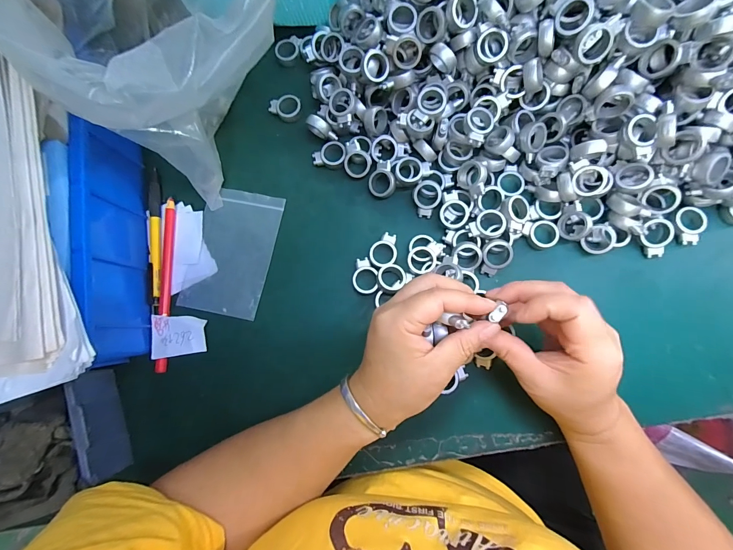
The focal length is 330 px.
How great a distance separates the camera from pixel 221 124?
1.104 feet

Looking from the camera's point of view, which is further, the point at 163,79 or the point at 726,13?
the point at 726,13

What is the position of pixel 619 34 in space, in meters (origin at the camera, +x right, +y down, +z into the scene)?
(0.196, -0.186, 0.252)

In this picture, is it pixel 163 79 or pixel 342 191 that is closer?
pixel 163 79

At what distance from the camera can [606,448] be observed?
22.9 centimetres

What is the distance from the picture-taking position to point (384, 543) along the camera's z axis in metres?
0.197

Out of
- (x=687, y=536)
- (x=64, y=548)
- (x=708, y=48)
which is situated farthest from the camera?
(x=708, y=48)

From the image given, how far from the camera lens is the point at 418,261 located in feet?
0.992

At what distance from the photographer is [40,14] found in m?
0.219

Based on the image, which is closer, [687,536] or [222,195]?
[687,536]

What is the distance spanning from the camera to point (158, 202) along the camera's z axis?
0.326 m

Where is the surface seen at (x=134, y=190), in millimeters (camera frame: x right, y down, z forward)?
(-224, -82, 315)

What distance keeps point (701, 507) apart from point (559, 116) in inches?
12.43

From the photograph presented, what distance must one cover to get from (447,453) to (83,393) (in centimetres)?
30.9

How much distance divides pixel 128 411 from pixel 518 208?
0.408m

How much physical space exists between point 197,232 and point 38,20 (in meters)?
0.173

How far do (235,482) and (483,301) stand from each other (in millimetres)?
211

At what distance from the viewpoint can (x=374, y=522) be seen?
0.212 metres

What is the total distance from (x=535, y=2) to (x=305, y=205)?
257mm

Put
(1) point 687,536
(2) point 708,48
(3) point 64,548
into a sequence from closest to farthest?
(3) point 64,548 → (1) point 687,536 → (2) point 708,48

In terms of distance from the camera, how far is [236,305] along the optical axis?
30.8 cm

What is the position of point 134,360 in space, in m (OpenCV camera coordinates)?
(-0.220, 0.081, 0.309)

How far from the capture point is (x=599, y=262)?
0.979 feet
